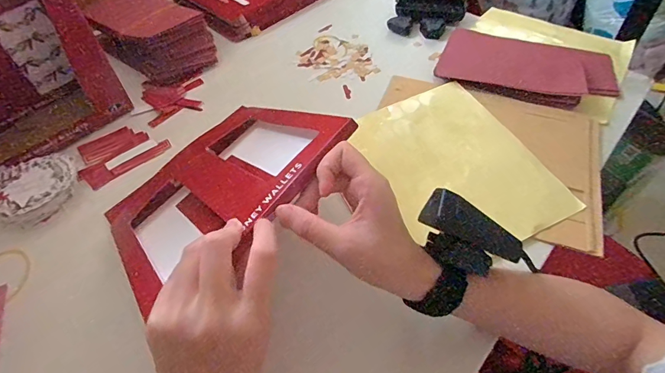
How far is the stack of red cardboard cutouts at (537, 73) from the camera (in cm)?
54.7
